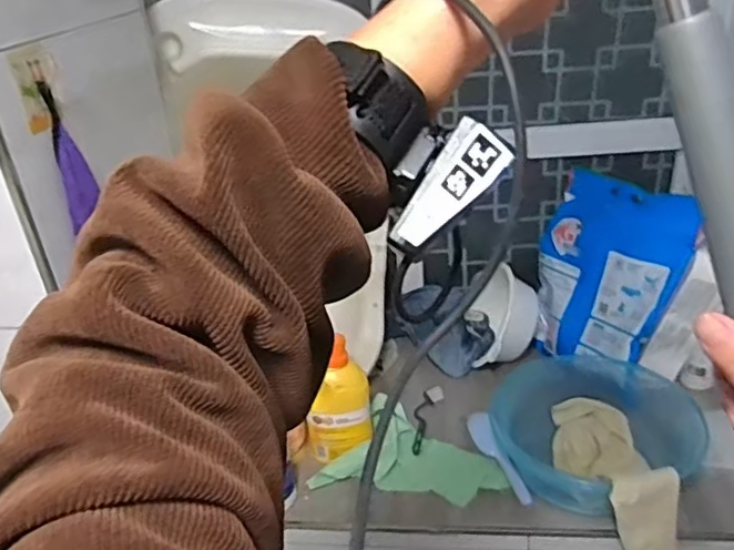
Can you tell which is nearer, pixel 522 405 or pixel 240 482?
pixel 240 482

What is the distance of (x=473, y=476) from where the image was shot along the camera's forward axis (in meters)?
1.306

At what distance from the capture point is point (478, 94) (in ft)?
5.079

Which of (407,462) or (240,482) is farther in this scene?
(407,462)

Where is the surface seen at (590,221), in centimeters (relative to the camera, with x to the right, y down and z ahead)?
(50.9, -11.5, 153.1)

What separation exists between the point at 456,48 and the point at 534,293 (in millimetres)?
1332

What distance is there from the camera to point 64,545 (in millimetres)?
186

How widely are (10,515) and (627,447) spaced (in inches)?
47.35

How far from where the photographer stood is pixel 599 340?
141.7 cm

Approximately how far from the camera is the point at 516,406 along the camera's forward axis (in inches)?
53.15

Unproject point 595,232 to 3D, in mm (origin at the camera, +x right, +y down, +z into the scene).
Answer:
(508, -88, 1488)

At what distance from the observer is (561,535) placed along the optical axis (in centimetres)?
118.1

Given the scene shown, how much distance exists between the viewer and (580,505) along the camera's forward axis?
3.827 feet

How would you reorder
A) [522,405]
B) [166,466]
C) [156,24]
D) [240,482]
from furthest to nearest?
[522,405] > [156,24] > [240,482] > [166,466]

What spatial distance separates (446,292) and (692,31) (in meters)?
1.445

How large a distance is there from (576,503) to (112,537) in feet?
3.723

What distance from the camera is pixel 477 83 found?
60.76 inches

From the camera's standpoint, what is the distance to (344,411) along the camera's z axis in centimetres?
125.9

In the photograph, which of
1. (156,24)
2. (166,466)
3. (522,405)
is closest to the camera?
(166,466)

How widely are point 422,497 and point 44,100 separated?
3.066 ft

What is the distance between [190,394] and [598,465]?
111.5 cm

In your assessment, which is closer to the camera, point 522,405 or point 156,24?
point 156,24

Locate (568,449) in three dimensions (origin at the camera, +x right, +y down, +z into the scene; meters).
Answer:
(0.396, 0.350, 1.279)
